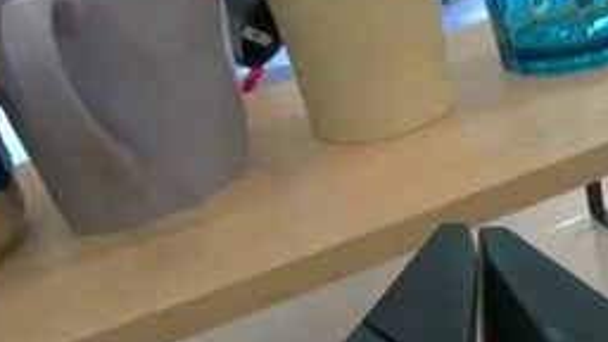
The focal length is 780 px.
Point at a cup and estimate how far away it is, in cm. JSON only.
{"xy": [86, 5], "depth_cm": 23.2}
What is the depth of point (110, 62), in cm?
24.1
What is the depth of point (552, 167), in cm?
24.1
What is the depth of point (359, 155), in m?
0.280
